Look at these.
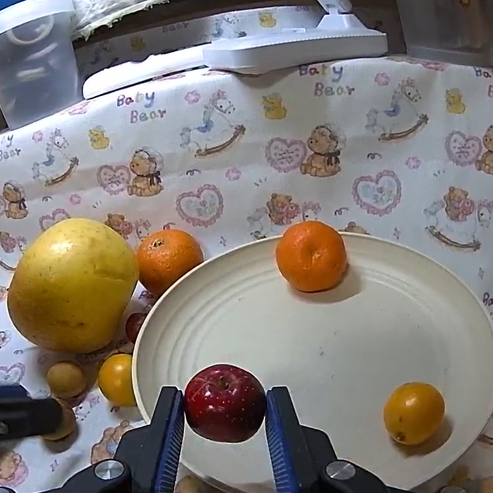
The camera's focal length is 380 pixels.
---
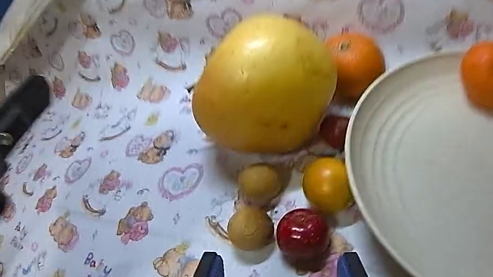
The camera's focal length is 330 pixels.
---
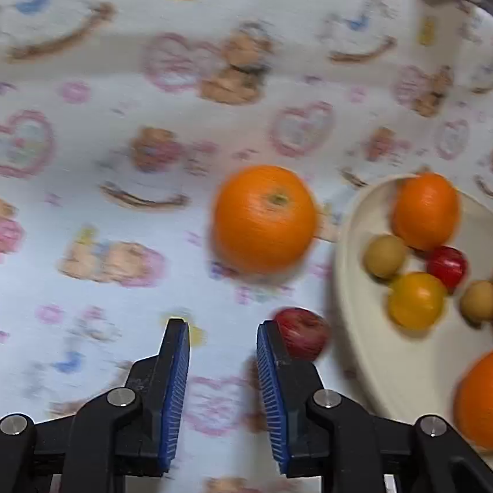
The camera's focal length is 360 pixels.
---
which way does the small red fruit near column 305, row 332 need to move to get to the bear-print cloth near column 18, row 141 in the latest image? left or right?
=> left
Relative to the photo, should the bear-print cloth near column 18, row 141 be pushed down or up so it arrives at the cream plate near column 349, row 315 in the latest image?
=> down
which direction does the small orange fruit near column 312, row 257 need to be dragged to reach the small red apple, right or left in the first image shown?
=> left
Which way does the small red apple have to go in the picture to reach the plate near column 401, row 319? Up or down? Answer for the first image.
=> up
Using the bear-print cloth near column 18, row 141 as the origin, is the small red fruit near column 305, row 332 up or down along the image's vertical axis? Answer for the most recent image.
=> down
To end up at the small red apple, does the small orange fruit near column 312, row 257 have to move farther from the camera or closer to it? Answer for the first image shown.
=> closer
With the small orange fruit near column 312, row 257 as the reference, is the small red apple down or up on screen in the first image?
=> down
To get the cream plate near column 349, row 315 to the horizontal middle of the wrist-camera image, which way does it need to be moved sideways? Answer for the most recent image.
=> left
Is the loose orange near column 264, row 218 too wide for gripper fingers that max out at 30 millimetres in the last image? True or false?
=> true
